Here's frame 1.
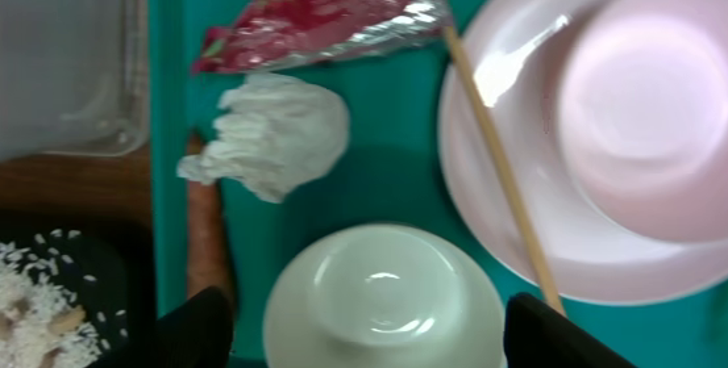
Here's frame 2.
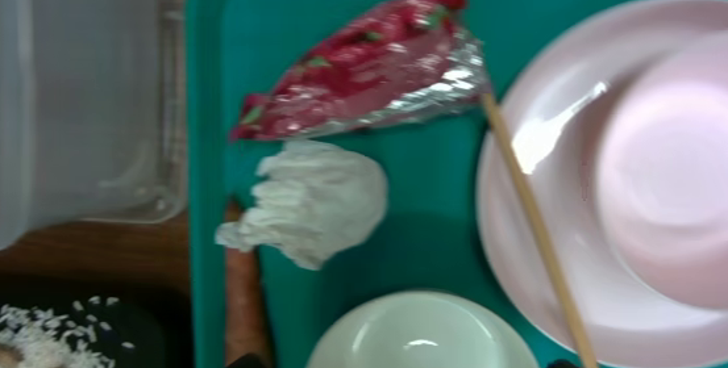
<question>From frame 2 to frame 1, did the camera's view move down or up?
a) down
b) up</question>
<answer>a)</answer>
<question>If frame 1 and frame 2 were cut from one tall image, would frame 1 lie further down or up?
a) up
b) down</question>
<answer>b)</answer>
